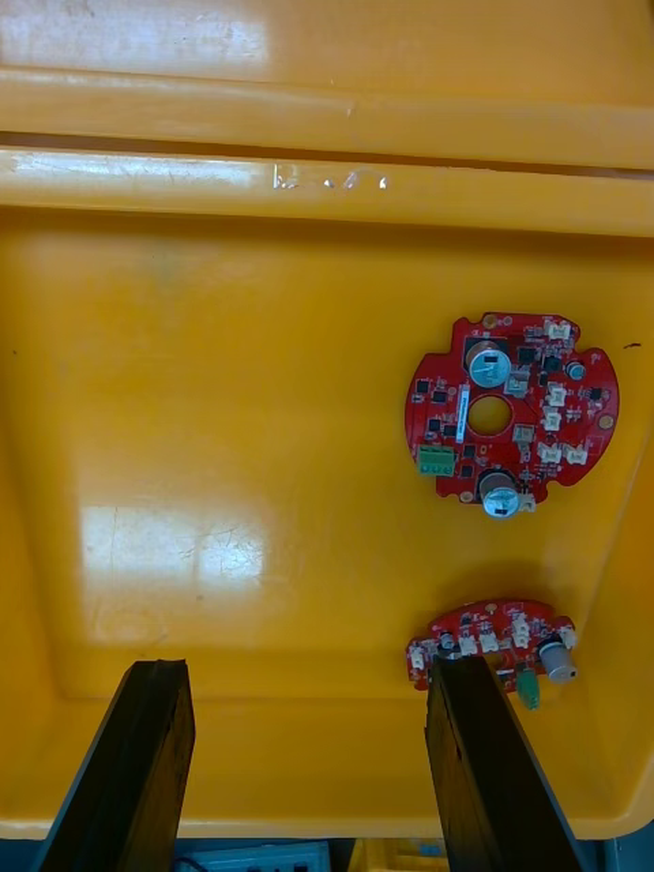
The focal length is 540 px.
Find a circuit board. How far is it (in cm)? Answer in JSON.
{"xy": [562, 410], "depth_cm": 23.1}
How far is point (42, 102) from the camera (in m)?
0.138
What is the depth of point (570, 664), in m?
0.278
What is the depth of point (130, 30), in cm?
18.6
